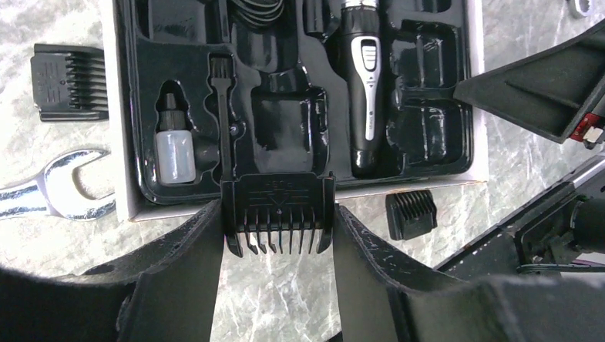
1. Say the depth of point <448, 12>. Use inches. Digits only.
10.6
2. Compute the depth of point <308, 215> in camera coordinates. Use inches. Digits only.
5.7
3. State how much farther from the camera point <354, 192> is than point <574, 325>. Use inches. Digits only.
8.1
